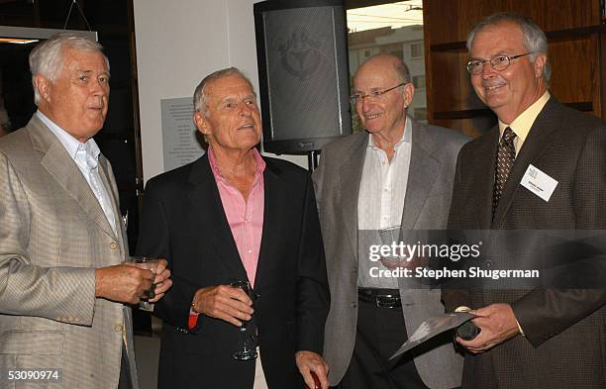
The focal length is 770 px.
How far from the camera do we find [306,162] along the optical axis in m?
5.40

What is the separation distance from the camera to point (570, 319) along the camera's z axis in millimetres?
2578

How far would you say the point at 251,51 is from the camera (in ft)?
17.8

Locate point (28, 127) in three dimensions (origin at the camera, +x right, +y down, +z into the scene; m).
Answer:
(-0.99, -0.24, 2.79)

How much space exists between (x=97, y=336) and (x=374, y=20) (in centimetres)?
478

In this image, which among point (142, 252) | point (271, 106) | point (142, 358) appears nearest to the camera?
point (142, 252)

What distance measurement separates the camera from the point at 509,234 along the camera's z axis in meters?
2.71

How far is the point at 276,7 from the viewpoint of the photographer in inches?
173

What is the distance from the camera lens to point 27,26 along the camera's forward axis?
7.48m

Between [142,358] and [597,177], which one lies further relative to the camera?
[142,358]

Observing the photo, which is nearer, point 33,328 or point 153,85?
point 33,328

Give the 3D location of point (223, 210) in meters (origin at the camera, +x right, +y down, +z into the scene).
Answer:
(-0.31, 0.06, 3.03)

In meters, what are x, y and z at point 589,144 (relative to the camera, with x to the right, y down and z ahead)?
(0.95, -0.17, 2.56)

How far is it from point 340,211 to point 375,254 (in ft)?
0.83

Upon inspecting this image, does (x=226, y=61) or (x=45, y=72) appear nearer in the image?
(x=45, y=72)

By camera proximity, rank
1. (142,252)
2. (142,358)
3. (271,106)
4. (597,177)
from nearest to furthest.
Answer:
1. (597,177)
2. (142,252)
3. (271,106)
4. (142,358)

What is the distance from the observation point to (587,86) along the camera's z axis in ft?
17.6

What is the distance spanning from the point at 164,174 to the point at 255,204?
16.2 inches

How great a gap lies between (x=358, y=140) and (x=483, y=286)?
1.07 meters

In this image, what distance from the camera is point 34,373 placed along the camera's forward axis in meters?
2.57

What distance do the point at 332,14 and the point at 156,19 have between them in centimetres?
184

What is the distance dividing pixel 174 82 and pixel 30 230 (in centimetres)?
322

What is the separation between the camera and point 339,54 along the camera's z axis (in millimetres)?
4328
